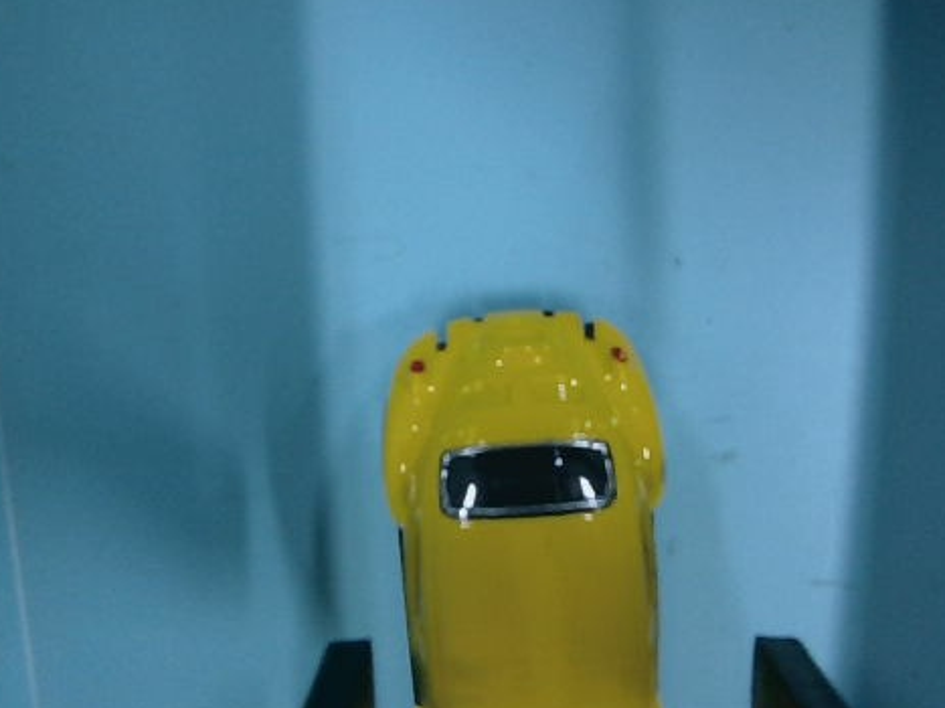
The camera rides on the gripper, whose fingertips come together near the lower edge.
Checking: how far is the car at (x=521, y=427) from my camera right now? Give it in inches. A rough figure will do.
6 inches
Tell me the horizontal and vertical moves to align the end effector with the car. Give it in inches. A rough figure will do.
Left 0 inches; up 2 inches
